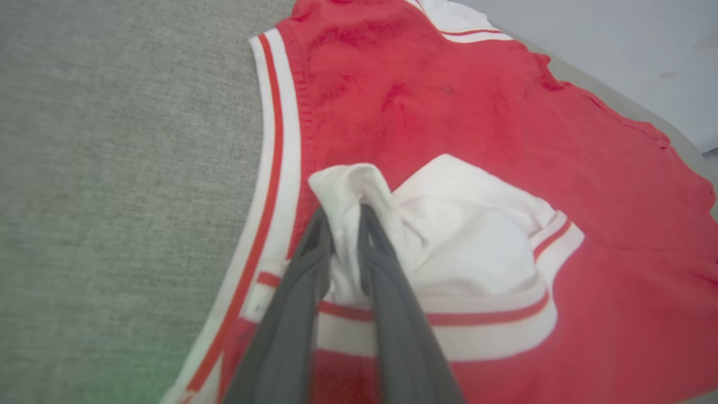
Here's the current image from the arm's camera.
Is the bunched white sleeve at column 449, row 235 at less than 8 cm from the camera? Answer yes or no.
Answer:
no
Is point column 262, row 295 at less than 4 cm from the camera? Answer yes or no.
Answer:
no
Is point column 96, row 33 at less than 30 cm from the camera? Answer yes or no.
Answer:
yes
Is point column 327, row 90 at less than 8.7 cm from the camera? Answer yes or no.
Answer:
no
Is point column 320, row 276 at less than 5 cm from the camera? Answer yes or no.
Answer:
no
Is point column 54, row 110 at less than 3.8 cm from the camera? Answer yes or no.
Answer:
no
